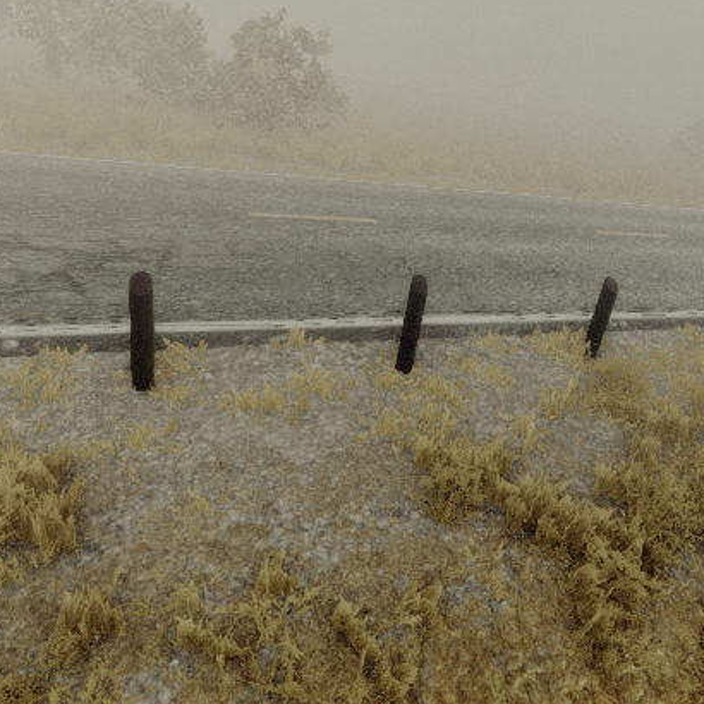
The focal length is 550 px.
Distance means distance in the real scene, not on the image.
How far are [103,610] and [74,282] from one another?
418 centimetres

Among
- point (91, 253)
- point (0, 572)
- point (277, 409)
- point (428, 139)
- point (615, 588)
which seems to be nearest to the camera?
point (0, 572)

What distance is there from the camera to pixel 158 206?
8.81 m

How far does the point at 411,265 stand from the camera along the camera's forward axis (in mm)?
8158

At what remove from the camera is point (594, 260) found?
9649mm

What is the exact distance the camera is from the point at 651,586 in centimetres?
359

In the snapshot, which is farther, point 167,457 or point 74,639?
point 167,457

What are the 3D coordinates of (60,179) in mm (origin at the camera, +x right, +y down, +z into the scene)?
(-4842, -2944, 9447)

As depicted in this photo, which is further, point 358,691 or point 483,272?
point 483,272

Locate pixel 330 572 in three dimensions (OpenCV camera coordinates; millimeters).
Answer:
(-117, 1398, 3746)

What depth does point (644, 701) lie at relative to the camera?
11.1 feet

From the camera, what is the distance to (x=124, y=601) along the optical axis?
11.3 ft

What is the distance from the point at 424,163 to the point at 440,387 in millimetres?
13006

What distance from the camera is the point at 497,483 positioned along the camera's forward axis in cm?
429

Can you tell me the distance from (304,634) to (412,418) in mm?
2271

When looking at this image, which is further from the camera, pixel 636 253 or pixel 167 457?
pixel 636 253

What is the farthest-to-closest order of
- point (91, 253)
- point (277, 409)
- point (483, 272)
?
1. point (483, 272)
2. point (91, 253)
3. point (277, 409)

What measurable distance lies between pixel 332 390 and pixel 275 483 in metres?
1.35

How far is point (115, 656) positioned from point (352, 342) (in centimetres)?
375

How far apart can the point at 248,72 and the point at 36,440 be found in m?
14.6

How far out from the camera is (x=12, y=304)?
19.0ft

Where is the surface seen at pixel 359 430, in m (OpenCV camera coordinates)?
(0.09, 0.67, 5.02)
